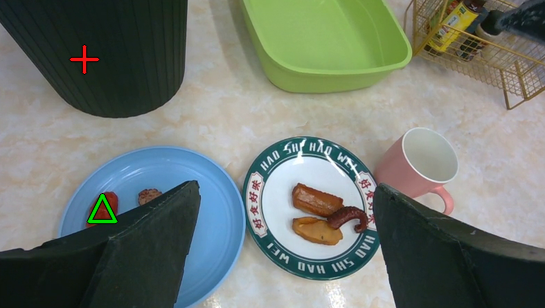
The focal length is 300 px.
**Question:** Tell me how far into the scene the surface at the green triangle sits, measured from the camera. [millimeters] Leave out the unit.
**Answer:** 338

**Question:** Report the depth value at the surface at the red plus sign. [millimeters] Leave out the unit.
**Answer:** 318

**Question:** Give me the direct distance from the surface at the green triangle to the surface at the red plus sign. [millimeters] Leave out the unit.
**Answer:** 161

